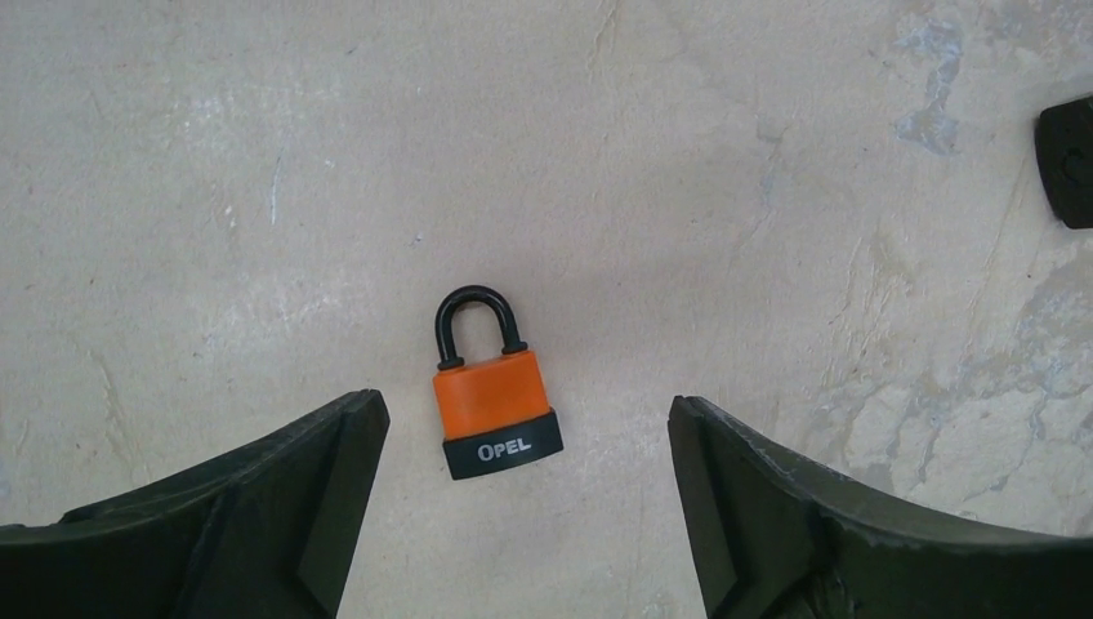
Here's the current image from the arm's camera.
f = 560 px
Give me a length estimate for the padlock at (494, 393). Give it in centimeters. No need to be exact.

I'd put the padlock at (494, 393) at 7 cm.

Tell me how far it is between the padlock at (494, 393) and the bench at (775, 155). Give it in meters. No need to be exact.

That's roughly 0.16 m.

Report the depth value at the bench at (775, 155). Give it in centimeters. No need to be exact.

The bench at (775, 155) sits about 24 cm away.

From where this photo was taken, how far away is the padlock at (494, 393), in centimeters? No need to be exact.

The padlock at (494, 393) sits about 22 cm away.

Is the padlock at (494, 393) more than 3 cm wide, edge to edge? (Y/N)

Y

